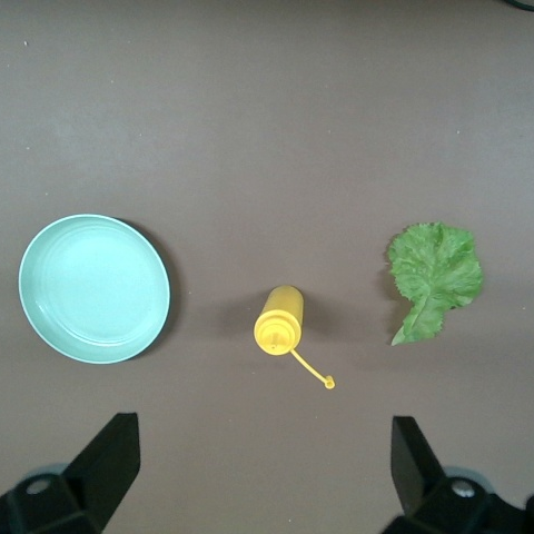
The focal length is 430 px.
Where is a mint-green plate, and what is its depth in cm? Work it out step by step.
Pixel: (92, 280)
Edges: (19, 289), (168, 289)
Size in the image = 168 − 19 = 149 px
Physical size ≈ 19.6 cm
Depth = focal length × physical size ÷ size in the image = 430 × 19.6 ÷ 149 = 56.6 cm
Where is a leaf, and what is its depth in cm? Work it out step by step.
Pixel: (436, 272)
Edges: (433, 223), (438, 333)
Size in the image = √((438 − 433)² + (333 − 223)²) = 110 px
Physical size ≈ 14.4 cm
Depth = focal length × physical size ÷ size in the image = 430 × 14.4 ÷ 110 = 56.3 cm
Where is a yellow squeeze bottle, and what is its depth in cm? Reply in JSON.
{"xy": [278, 325], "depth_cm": 42.5}
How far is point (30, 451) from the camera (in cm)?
62.7
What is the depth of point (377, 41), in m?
0.516
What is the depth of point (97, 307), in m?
0.578
